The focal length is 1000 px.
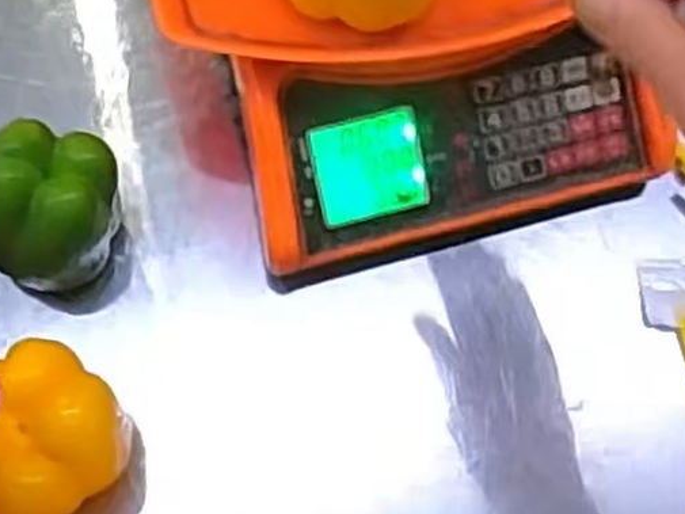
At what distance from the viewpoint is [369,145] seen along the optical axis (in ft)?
1.740

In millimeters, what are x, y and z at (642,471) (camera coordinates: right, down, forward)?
(224, 159, 769)

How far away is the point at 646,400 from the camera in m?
0.773

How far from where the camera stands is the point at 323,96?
0.518 meters

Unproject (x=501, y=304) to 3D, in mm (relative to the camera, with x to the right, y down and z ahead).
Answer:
(125, 36, 800)

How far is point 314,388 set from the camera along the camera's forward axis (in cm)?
83.4

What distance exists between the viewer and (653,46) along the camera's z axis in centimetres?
33.0

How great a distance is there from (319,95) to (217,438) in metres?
0.399

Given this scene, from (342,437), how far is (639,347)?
0.815ft

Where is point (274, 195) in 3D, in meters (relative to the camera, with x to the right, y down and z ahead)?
(-0.036, -0.033, 0.516)

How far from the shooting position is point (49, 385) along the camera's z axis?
0.465 metres

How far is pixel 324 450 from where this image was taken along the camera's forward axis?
2.744 feet

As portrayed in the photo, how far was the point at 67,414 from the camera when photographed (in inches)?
17.85

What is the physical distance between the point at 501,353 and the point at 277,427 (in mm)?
194

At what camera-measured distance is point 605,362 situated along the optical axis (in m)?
0.783

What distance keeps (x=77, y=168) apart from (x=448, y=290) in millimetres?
392
